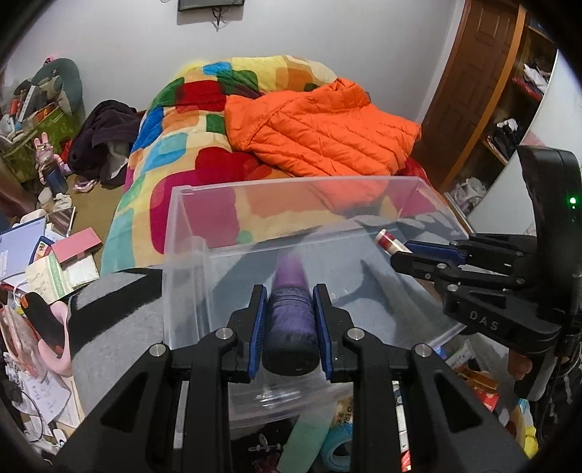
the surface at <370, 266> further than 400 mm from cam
Nope.
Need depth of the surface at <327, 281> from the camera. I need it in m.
0.211 m.
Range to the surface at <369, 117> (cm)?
51.4 cm.
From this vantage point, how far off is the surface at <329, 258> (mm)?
229 mm.
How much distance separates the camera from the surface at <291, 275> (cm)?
11.7 cm.
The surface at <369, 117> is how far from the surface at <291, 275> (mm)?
561 mm.
